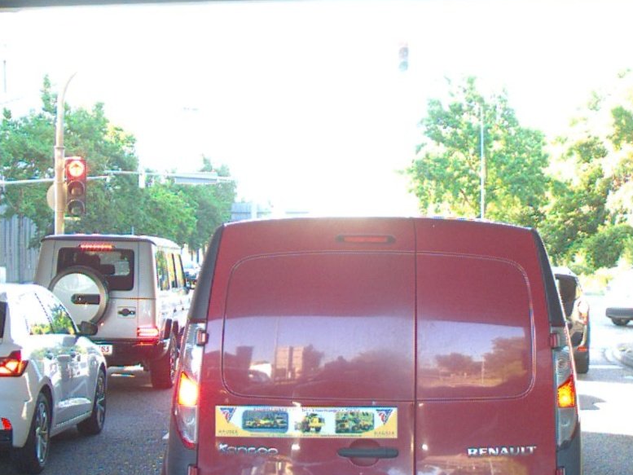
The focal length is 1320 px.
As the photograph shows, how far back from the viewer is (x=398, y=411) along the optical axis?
5.04m

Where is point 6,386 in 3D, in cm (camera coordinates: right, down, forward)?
(-230, 106, 986)

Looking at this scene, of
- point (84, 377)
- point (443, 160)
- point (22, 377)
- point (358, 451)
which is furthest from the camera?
point (443, 160)

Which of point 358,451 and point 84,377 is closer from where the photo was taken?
point 358,451

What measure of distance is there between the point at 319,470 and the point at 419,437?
40cm

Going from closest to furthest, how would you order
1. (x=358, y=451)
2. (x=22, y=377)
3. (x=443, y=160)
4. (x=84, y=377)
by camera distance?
(x=358, y=451), (x=22, y=377), (x=84, y=377), (x=443, y=160)

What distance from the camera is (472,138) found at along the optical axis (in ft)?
233

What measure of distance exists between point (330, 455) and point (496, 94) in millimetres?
68267

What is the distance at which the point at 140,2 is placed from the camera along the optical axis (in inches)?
768

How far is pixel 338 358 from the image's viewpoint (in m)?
5.04

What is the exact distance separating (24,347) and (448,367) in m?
5.73

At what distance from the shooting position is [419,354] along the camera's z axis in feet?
16.5

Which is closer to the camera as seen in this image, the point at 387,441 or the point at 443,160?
the point at 387,441

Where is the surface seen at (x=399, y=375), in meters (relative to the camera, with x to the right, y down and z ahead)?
(0.32, 0.51, 5.03)

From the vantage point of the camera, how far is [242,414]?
16.6ft

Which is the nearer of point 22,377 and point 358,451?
point 358,451

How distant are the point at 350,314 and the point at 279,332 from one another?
289 mm

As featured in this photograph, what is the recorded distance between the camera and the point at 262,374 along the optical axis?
5.09 meters

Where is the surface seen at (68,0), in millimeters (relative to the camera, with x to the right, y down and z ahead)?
(-3661, -3344, 19801)

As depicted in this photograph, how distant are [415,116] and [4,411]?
66.8 m

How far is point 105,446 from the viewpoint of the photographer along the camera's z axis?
1181cm

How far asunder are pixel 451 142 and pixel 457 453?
223ft

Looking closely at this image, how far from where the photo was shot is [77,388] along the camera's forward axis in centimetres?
1146
